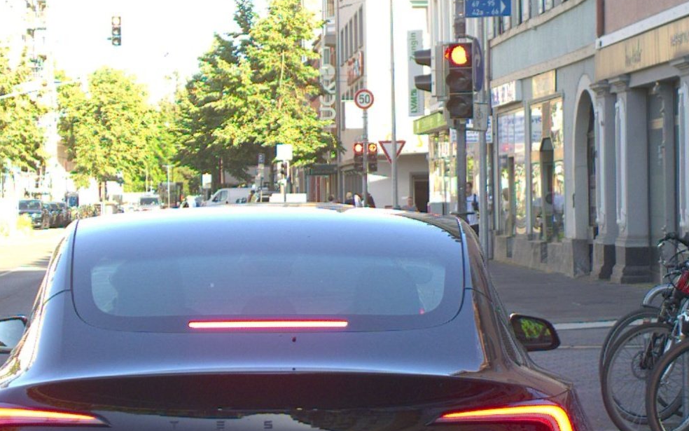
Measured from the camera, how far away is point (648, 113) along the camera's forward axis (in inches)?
1475

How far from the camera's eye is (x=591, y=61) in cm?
4338

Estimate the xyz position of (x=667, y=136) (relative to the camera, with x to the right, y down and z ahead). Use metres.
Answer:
(5.01, -1.22, 37.40)

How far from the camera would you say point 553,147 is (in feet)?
160

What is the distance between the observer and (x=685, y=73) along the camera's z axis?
114 ft

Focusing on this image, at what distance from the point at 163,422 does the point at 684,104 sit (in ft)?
98.3

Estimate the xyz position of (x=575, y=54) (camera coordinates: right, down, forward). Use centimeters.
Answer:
(434, -301, 4532)

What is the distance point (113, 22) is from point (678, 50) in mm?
31656

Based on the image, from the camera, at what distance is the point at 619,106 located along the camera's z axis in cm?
3935

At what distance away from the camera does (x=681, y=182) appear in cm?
3744

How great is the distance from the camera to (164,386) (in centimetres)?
579

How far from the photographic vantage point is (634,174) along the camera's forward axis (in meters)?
39.2

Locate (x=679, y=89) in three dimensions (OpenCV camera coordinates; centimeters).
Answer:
(489, -183, 3529)

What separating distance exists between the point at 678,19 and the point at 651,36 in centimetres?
255

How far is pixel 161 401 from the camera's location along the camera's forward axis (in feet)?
19.1
